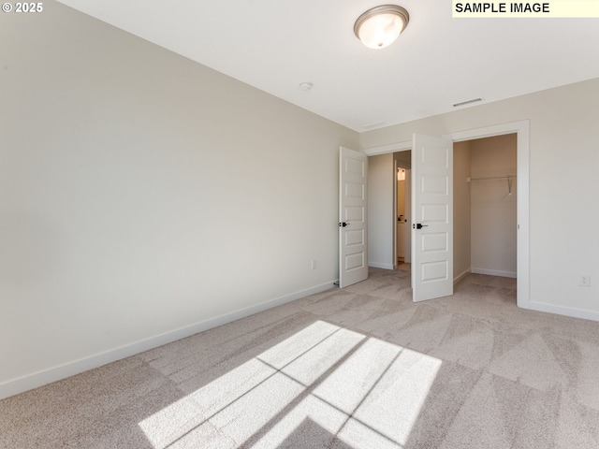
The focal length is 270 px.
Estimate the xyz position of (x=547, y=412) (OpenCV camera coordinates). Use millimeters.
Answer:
(1414, 1072, 1527)

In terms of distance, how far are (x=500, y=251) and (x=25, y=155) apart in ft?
21.2

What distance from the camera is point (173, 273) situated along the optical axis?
7.94 feet

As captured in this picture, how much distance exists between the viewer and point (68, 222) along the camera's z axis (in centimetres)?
189

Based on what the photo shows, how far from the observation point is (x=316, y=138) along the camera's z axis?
3.88m

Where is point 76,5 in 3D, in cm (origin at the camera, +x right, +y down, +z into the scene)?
(-156, -154, 187)

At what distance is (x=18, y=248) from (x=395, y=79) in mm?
3535

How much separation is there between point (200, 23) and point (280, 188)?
1.78 m

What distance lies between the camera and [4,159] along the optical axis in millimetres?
1660

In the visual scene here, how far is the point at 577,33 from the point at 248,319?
12.6 ft

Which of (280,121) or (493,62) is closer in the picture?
(493,62)

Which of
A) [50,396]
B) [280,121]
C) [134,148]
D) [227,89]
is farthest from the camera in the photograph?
[280,121]

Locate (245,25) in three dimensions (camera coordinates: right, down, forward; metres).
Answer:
(-0.42, -1.54, 2.07)

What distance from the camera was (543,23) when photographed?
202 centimetres

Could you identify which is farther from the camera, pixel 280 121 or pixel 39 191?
pixel 280 121

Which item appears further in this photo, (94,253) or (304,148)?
(304,148)

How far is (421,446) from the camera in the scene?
1307 mm

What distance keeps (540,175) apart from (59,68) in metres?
4.74

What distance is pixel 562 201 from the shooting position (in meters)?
3.05

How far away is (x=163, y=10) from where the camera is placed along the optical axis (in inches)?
75.7

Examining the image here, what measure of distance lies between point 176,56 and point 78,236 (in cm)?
174

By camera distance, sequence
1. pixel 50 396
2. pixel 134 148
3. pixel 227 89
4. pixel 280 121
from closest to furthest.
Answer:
pixel 50 396, pixel 134 148, pixel 227 89, pixel 280 121

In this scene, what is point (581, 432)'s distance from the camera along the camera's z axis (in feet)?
4.51
